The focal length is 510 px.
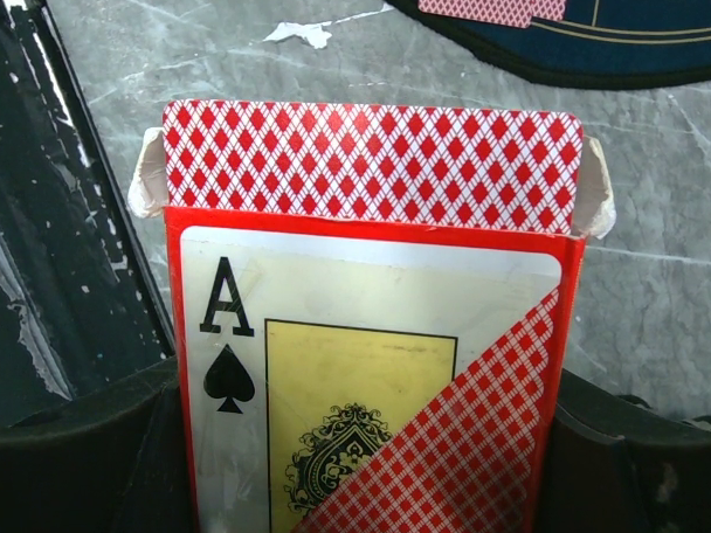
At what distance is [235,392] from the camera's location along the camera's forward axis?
0.088 m

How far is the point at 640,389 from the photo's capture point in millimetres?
347

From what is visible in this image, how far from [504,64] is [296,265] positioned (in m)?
0.250

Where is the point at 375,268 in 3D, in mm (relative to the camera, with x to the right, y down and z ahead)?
(3, 0, 77)

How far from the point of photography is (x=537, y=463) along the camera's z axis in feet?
0.267

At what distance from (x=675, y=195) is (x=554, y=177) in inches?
11.78

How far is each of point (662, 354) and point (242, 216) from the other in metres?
0.355

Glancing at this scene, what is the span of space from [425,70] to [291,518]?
25.2 cm

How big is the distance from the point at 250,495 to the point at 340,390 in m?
0.028

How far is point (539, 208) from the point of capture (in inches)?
2.80

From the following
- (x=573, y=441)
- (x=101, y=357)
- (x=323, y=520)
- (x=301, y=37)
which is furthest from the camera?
(x=101, y=357)

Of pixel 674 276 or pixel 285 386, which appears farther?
pixel 674 276

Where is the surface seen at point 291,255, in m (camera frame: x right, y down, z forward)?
(-0.010, -0.002, 0.079)

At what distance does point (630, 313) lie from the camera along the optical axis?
331 mm

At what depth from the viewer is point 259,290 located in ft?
0.269

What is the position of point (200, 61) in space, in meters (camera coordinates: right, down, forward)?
(-0.083, -0.111, 0.277)

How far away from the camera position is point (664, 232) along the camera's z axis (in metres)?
0.316

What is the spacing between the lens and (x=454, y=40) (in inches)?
10.92

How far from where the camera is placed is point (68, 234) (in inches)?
11.73

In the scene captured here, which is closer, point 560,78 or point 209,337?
point 209,337

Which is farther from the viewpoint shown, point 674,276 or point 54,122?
point 674,276

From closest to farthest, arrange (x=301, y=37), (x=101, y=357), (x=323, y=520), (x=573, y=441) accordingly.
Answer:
(x=573, y=441) → (x=323, y=520) → (x=301, y=37) → (x=101, y=357)
